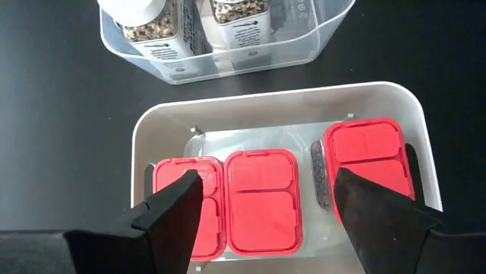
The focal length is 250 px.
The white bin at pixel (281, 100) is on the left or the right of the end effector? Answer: Right.
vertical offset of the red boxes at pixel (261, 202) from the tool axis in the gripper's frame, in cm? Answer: Down: 3.3 centimeters.
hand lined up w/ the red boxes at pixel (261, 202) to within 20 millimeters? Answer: No.
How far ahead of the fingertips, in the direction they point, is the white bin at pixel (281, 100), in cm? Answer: 8.1 centimeters.
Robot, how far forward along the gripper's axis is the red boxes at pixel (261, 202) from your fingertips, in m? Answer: 0.034 meters.
